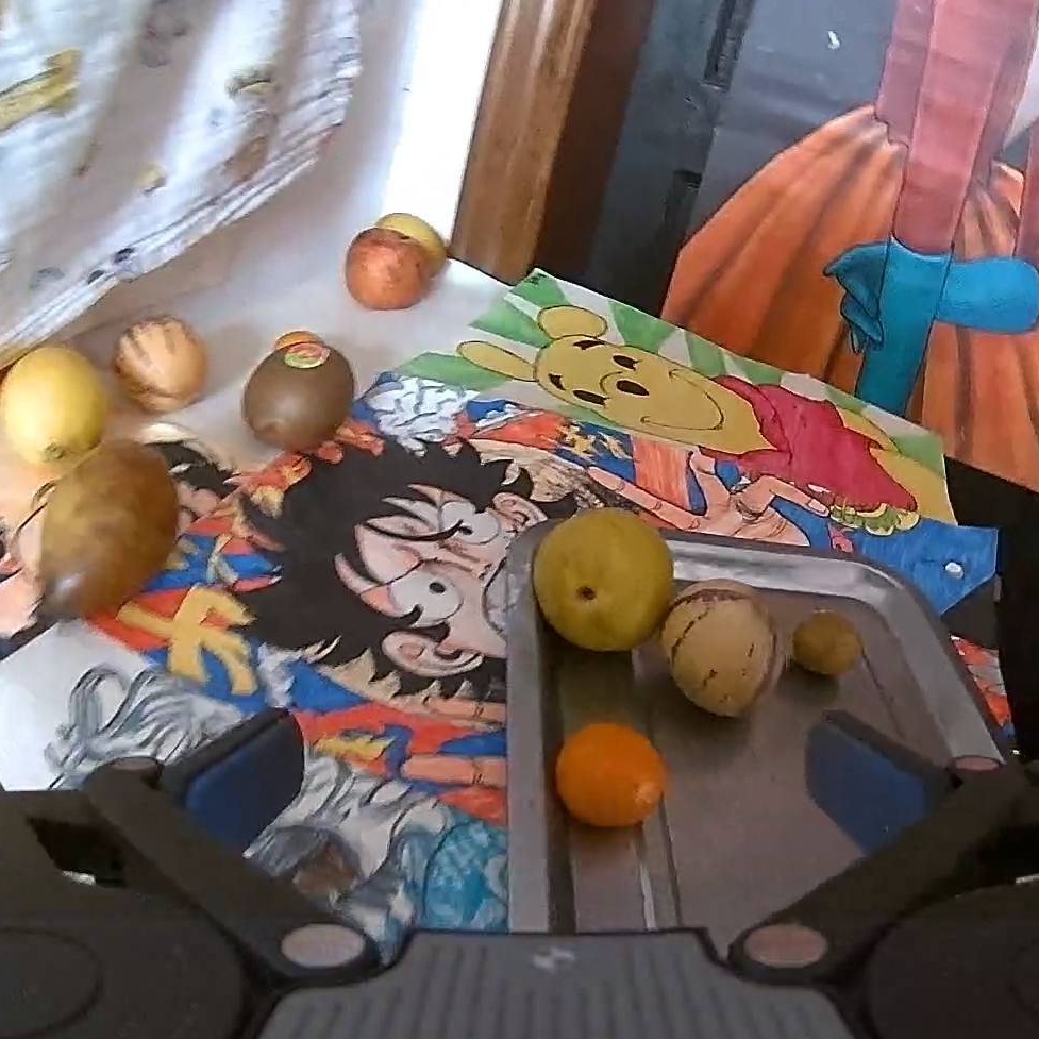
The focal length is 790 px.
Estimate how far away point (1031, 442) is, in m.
0.812
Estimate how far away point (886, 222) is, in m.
0.742
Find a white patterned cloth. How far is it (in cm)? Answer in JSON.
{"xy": [13, 44], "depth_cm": 21.3}
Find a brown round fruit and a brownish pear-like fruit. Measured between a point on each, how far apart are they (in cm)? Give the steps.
Brown round fruit: at (296, 399), depth ~ 35.5 cm
Brownish pear-like fruit: at (113, 514), depth ~ 24.1 cm
Offset in the image plane ~ 6.3 cm
Depth offset = 35.5 - 24.1 = 11.4 cm
Distance = sqrt(offset in the image plane**2 + depth offset**2) = sqrt(6.3**2 + 11.4**2) = 13.0 cm
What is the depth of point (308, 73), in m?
0.422
